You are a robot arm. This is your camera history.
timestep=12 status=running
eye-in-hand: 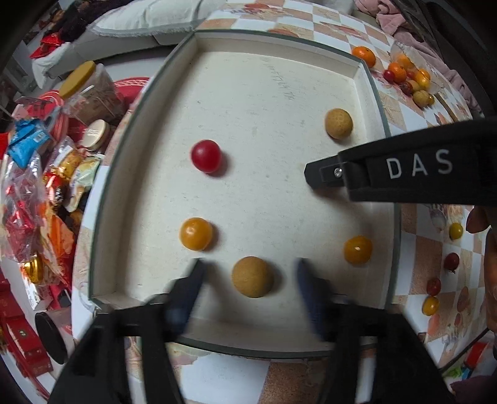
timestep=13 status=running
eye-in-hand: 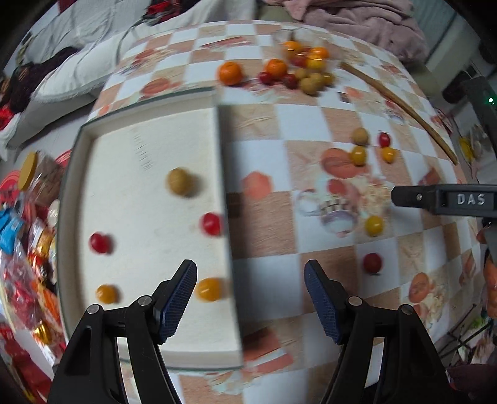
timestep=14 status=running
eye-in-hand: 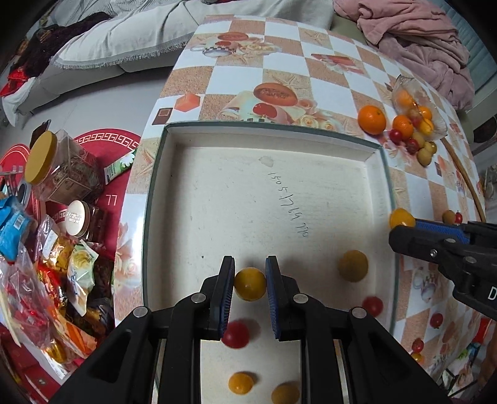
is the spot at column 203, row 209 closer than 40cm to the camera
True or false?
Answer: True.
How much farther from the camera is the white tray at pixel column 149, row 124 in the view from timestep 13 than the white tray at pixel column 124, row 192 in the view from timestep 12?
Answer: 8.8cm.
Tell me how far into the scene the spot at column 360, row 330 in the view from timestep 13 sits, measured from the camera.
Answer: 5.4cm.
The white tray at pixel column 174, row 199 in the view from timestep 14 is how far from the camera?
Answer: 15.7cm.
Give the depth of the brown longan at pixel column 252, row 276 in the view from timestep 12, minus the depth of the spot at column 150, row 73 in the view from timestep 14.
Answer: -74.4cm.
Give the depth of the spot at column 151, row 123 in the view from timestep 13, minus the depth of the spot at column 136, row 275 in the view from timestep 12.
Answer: 8.6cm.
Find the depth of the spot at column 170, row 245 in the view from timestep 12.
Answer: 13.0cm.
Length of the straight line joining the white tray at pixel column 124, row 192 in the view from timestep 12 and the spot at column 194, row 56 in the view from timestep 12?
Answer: 17.7cm.
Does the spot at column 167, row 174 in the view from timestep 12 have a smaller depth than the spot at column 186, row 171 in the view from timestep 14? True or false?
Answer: True.
